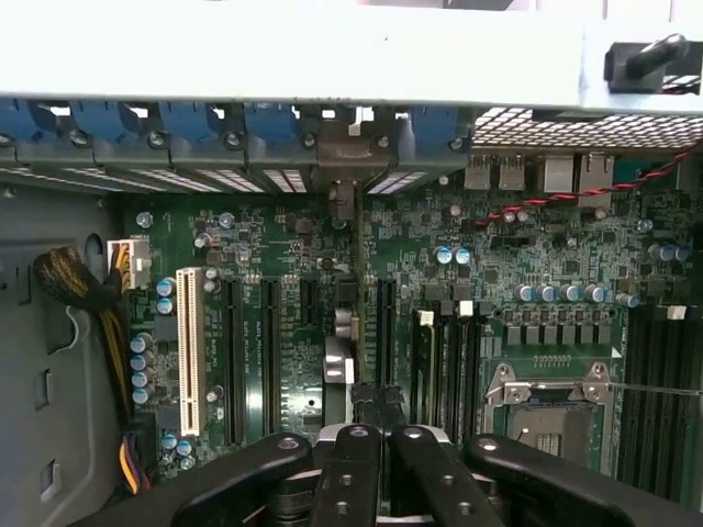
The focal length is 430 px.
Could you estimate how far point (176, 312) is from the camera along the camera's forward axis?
0.747ft

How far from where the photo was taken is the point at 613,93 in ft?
0.271

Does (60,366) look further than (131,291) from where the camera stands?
No

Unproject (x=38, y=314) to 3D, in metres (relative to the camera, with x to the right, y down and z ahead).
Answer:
(-0.123, 0.018, 0.168)

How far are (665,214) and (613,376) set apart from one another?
9.7cm

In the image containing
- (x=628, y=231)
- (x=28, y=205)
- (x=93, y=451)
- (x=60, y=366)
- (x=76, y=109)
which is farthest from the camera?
(x=628, y=231)

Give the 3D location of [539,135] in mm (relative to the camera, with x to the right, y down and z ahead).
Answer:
(78, -55, 178)

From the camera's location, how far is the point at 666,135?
0.573 feet

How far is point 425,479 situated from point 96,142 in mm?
116

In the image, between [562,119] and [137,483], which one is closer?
[562,119]

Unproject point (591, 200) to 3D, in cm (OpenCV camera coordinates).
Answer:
(11.7, -3.3, 20.7)

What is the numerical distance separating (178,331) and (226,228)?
58 millimetres

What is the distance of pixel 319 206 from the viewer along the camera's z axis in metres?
0.230

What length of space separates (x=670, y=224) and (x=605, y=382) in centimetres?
9.7

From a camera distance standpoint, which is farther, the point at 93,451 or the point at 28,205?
the point at 93,451

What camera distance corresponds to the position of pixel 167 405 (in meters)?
0.231

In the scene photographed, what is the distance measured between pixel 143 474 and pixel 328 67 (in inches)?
7.88

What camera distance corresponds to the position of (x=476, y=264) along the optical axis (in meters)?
0.237

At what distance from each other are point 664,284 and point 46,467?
1.038 ft

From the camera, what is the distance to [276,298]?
0.744 feet

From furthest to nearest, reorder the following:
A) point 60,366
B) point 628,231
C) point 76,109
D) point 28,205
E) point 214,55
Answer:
point 628,231
point 60,366
point 28,205
point 76,109
point 214,55

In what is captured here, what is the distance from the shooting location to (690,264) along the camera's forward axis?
0.805 feet

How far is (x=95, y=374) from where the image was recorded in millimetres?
209
